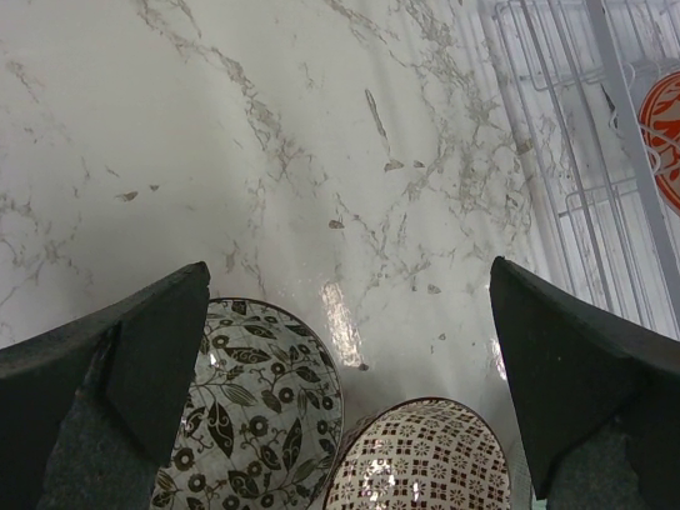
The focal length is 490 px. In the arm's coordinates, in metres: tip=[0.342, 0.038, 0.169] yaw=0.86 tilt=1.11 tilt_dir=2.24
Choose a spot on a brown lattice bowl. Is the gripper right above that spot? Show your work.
Brown lattice bowl: pixel (423, 460)
Spot straight below the gripper: (254, 290)
Offset right in the picture: about 0.079 m
Offset up in the picture: about -0.087 m
Picture right, in the arm's axes = (cos(yaw), sin(yaw)) = (cos(0.86), sin(0.86)) = (0.652, 0.758)
Picture up, in the arm's axes = (-sin(yaw), cos(yaw)) = (-0.758, 0.652)
Move = offset right * picture right + offset up * picture up = 0.079 * (0.652, 0.758) + (-0.087) * (-0.758, 0.652) = (0.117, 0.003) m
Target = tip + move = (0.342, 0.038) + (0.117, 0.003) = (0.459, 0.041) m
Length of the move = sqrt(0.117^2 + 0.003^2) = 0.117 m
Lined up (within 0.02 m)? 0.117 >= 0.02, so no
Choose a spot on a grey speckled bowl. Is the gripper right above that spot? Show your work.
Grey speckled bowl: pixel (254, 410)
Spot straight below the gripper: (254, 290)
Offset right in the picture: about 0.001 m
Offset up in the picture: about -0.067 m
Picture right, in the arm's axes = (cos(yaw), sin(yaw)) = (cos(0.86), sin(0.86)) = (0.652, 0.758)
Picture up, in the arm's axes = (-sin(yaw), cos(yaw)) = (-0.758, 0.652)
Move = offset right * picture right + offset up * picture up = 0.001 * (0.652, 0.758) + (-0.067) * (-0.758, 0.652) = (0.051, -0.043) m
Target = tip + move = (0.342, 0.038) + (0.051, -0.043) = (0.393, -0.005) m
Length of the move = sqrt(0.051^2 + (-0.043)^2) = 0.067 m
Lined up (within 0.02 m)? 0.067 >= 0.02, so no
